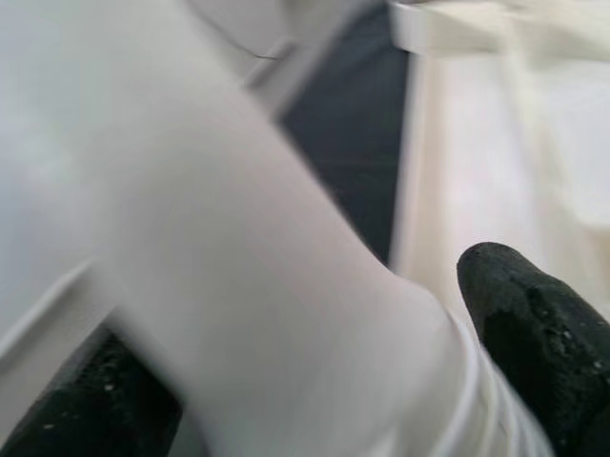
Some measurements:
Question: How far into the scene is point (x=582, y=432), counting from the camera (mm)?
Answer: 60

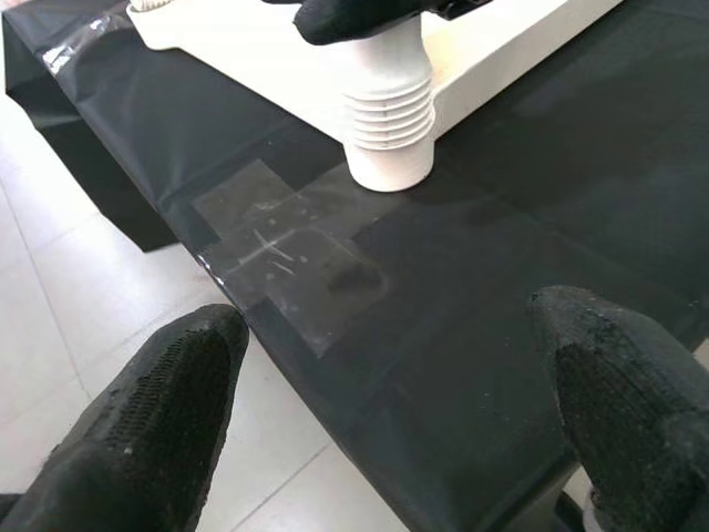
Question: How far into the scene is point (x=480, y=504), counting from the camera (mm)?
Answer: 188

